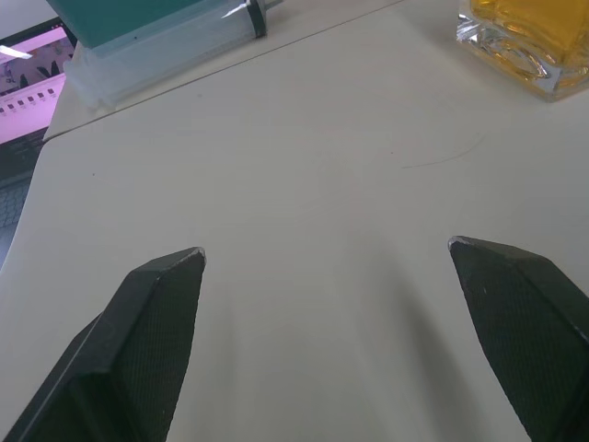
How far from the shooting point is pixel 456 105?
0.671 ft

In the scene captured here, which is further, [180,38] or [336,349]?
[180,38]

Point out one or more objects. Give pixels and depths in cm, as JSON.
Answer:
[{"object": "square bottle", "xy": [534, 46], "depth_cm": 19.2}]

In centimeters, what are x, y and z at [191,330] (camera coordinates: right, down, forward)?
(-2.5, 2.6, 8.7)

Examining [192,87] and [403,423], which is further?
[192,87]

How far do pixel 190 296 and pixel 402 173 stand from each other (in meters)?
0.129

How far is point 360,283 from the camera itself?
0.150 metres

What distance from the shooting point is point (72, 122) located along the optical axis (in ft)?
1.053

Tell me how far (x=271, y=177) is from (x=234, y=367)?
10.8 centimetres

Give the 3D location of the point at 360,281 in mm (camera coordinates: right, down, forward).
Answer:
(27, 24, 150)

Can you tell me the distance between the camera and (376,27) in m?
0.283

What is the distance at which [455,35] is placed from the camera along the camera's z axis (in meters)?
0.248

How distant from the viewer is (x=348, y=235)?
165mm

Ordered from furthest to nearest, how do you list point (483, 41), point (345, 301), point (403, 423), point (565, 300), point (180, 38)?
point (180, 38) > point (483, 41) > point (345, 301) > point (403, 423) > point (565, 300)

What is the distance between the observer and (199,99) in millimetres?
285

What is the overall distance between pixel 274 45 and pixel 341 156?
0.163m

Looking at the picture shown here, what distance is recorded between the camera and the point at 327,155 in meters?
0.204

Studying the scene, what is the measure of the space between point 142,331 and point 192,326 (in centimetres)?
2.7
